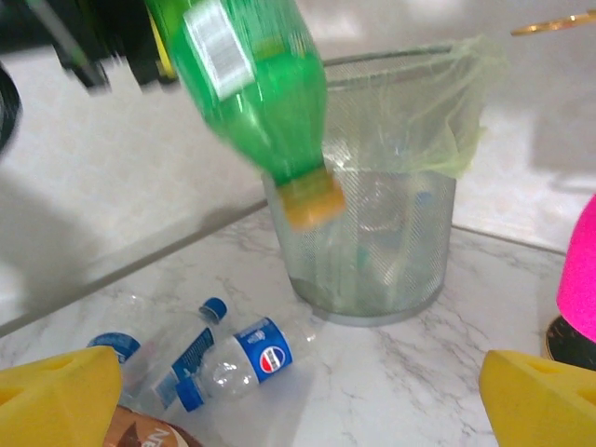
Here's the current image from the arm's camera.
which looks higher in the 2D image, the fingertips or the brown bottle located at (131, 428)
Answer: the fingertips
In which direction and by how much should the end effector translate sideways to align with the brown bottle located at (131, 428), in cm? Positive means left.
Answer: 13.5
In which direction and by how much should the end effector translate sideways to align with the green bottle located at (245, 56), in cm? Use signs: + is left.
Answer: 2.1
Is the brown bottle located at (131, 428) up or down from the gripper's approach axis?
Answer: down
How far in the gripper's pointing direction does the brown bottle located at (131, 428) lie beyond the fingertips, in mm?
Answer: 126
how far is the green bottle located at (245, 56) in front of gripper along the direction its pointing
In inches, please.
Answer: 3.0
